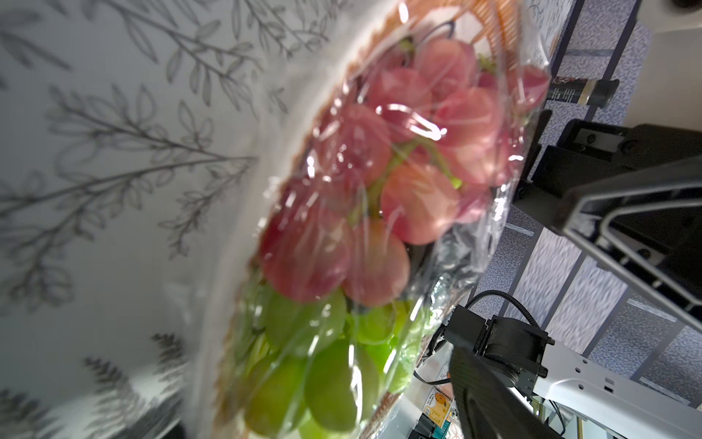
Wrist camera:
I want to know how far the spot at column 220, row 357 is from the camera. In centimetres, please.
7.6 centimetres

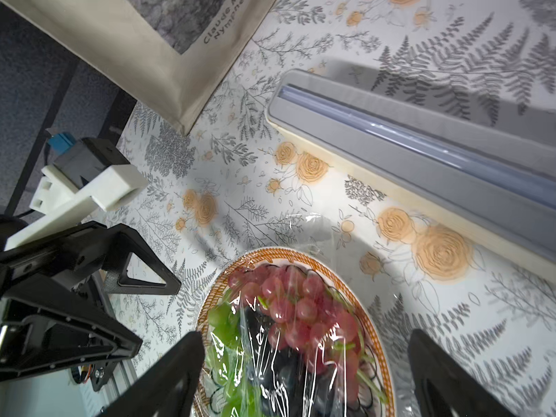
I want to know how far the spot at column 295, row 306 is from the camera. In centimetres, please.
18.7 centimetres

